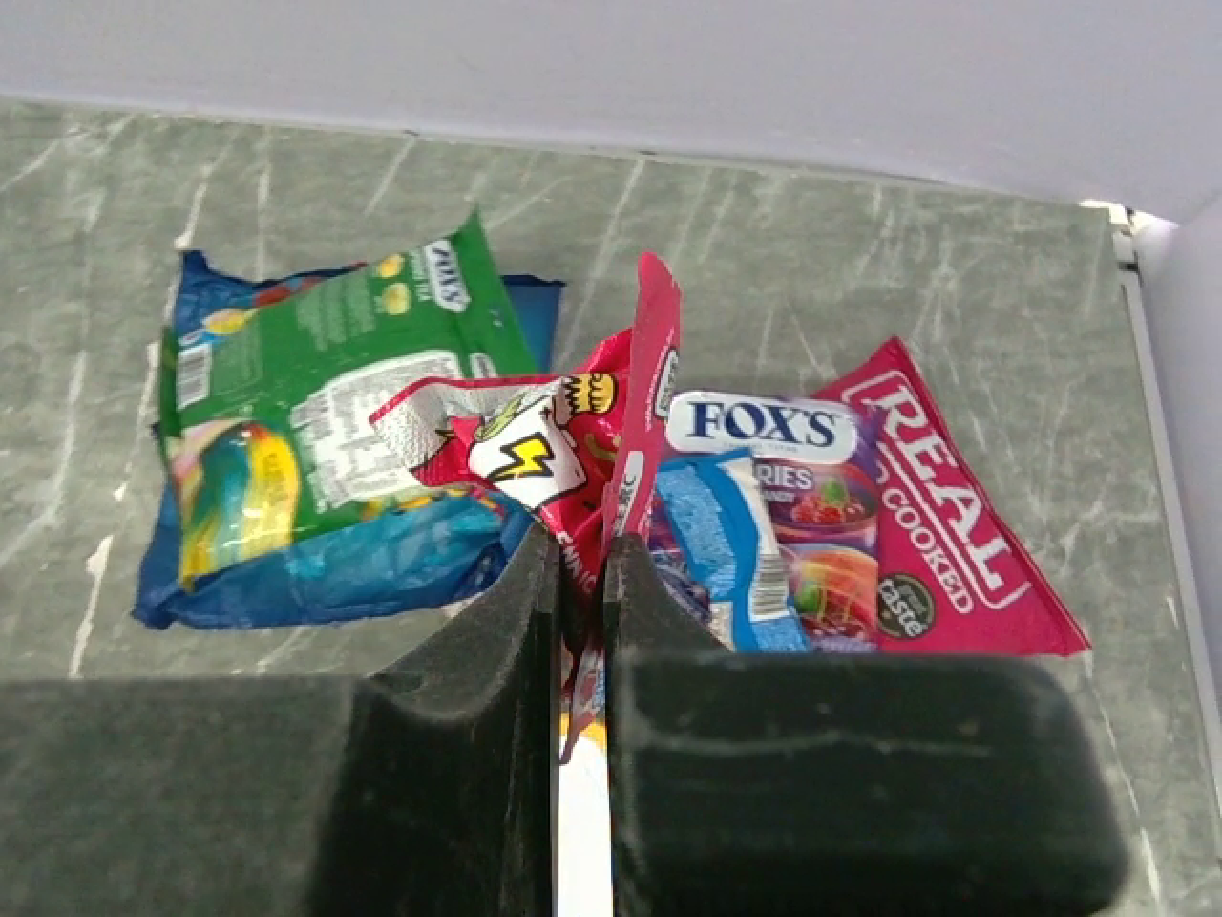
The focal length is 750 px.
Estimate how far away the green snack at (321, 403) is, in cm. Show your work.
Real size ~ 16.2 cm
Edges: (167, 463), (518, 328)
Size in the image = sqrt((518 - 167)**2 + (463 - 328)**2) = 376 px
Distance from the camera = focal length * real size / size in the image = 750 * 16.2 / 376 = 32.3 cm
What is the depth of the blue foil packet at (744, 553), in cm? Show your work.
Real size ~ 4.1 cm
Edges: (688, 571), (775, 544)
Size in the image = sqrt((775 - 688)**2 + (571 - 544)**2) = 91 px
Distance from the camera = focal length * real size / size in the image = 750 * 4.1 / 91 = 33.8 cm
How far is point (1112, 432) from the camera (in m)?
0.464
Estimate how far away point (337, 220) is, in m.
0.464
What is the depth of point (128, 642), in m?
0.381
